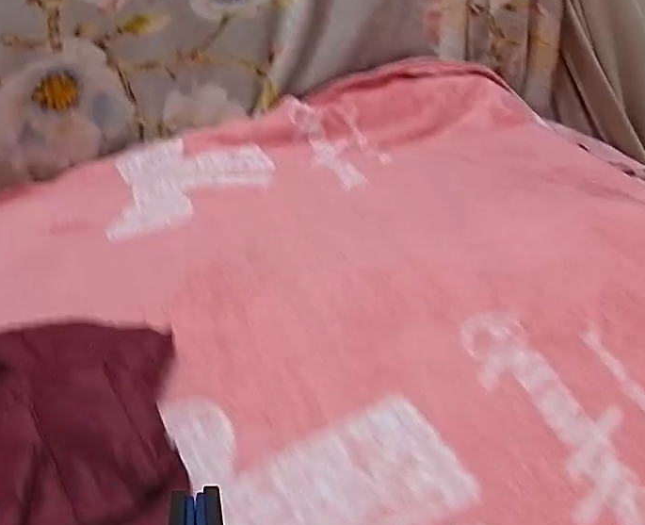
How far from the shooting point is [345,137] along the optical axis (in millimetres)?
845

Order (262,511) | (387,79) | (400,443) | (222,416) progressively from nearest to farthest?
(262,511), (400,443), (222,416), (387,79)

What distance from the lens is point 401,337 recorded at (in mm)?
412

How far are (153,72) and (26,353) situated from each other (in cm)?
54.6

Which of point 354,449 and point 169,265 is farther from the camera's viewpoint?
point 169,265

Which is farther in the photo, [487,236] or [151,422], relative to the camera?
[487,236]

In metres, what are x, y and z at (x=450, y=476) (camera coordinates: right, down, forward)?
(0.073, 0.111, 0.296)

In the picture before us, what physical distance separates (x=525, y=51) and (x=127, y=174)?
64.9 centimetres

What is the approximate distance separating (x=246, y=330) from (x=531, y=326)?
0.216m

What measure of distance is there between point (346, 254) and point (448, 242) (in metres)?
0.095

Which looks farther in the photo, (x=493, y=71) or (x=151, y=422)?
(x=493, y=71)

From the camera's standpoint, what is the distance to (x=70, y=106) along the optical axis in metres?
0.798

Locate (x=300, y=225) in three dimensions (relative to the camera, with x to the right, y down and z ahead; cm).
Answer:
(-2.2, -3.8, 60.4)

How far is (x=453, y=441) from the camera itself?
1.042 ft

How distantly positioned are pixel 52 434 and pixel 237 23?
68.5 centimetres

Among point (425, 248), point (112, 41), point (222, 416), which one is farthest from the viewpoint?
point (112, 41)

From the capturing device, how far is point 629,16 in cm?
75.1

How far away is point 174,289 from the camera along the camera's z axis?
1.724ft

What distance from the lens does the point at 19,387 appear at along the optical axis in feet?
1.258

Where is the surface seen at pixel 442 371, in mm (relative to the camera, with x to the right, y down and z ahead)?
(80, 69, 374)

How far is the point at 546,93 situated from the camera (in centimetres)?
89.5

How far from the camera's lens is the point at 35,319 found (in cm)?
52.0

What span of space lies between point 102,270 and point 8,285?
13.0 cm
